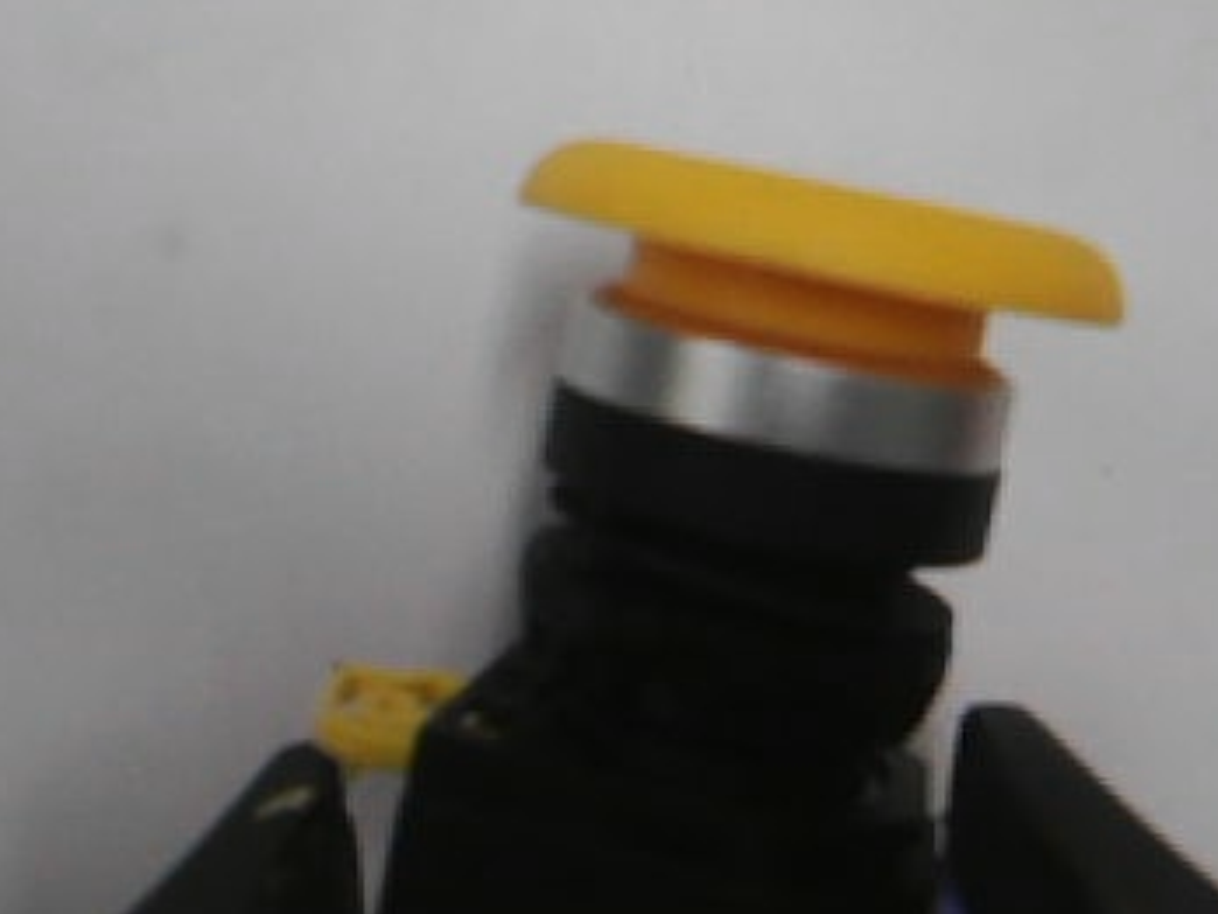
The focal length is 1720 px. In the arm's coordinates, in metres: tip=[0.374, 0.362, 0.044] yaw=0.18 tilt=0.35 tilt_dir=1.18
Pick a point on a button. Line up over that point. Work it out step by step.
Button: pixel (757, 537)
Where the gripper would land: (683, 863)
Gap right in the picture: about 0.002 m
Gap up in the picture: about 0.024 m
Picture right, in the arm's axes = (cos(yaw), sin(yaw)) = (cos(0.18), sin(0.18)) = (0.984, 0.179)
Picture up, in the arm's axes = (-sin(yaw), cos(yaw)) = (-0.179, 0.984)
Move = gap right * picture right + gap up * picture up = 0.002 * (0.984, 0.179) + 0.024 * (-0.179, 0.984) = (-0.002, 0.024) m
Goal = tip + move = (0.374, 0.362) + (-0.002, 0.024) = (0.372, 0.386) m
Distance to move = sqrt((-0.002)^2 + 0.024^2) = 0.024 m
Already lined up (within 0.02 m)? 0.024 >= 0.02, so no
